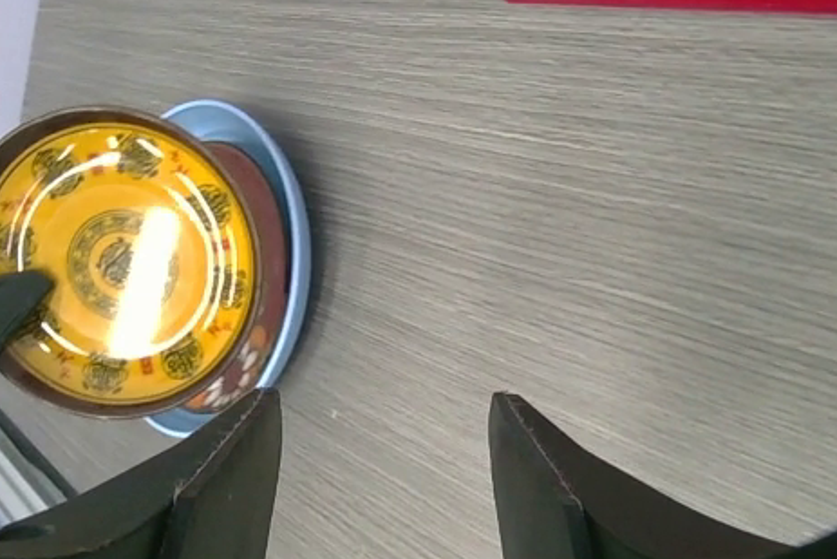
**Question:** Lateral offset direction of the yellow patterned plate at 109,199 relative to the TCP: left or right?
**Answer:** left

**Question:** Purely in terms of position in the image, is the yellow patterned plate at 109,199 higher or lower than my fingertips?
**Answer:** Higher.

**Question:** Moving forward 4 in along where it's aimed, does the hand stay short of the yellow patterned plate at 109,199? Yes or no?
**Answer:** Yes.

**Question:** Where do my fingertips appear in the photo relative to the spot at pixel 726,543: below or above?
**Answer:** Above.

